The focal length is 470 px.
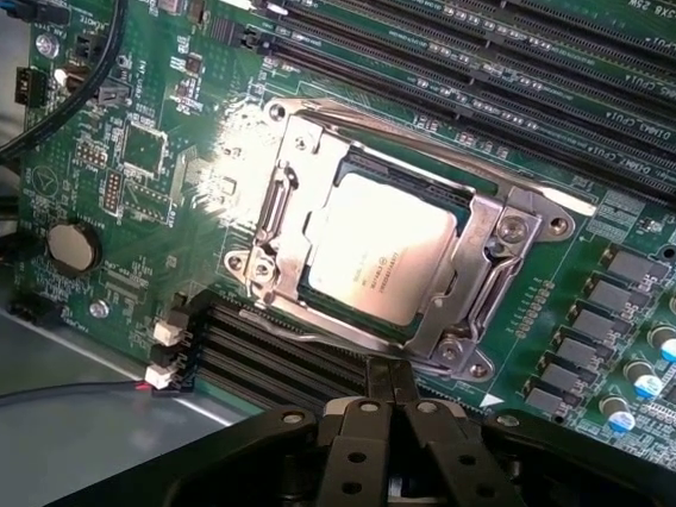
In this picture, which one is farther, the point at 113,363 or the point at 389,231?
the point at 113,363

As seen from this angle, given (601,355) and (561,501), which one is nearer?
(561,501)

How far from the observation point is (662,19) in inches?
4.58

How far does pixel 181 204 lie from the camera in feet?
0.56

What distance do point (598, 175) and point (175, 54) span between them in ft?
0.45

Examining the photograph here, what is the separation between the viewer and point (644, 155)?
0.12 metres

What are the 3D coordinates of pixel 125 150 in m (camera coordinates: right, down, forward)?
(-0.077, -0.037, 0.171)

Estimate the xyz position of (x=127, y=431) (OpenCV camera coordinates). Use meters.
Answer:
(-0.078, 0.066, 0.175)

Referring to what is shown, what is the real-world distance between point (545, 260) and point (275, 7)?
110mm

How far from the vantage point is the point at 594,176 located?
130 mm

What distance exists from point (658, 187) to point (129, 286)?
0.614 feet

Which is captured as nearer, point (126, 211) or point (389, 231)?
point (389, 231)

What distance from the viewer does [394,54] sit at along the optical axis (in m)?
0.14

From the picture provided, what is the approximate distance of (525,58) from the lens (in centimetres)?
12.6

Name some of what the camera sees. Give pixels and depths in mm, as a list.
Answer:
- cpu (381,251): 148 mm

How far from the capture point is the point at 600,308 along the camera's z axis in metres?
0.14

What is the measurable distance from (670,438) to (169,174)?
7.60 inches

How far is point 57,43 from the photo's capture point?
164 millimetres
